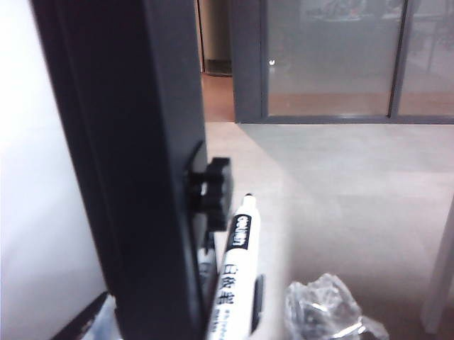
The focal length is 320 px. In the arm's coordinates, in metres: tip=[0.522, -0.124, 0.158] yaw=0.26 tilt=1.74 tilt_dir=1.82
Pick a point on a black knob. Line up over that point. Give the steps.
Black knob: at (211, 185)
Going straight down, the gripper lands at: (200, 294)
Offset right in the image ≈ 0.005 m
Offset up in the image ≈ 0.011 m
Image right, in the arm's axes = (cos(yaw), sin(yaw)) = (cos(0.26), sin(0.26)) = (0.966, 0.257)
Image up, in the arm's axes = (-sin(yaw), cos(yaw)) = (-0.257, 0.966)
Move = offset right × image right + offset up × image up = 0.005 × (0.966, 0.257) + 0.011 × (-0.257, 0.966) = (0.002, 0.012) m
New position = tip + move = (0.522, -0.124) + (0.002, 0.012) = (0.524, -0.112) m
Length of the move = √(0.002² + 0.012²) = 0.012 m
Lined up already (within 0.02 m)? 0.012 < 0.02, so yes
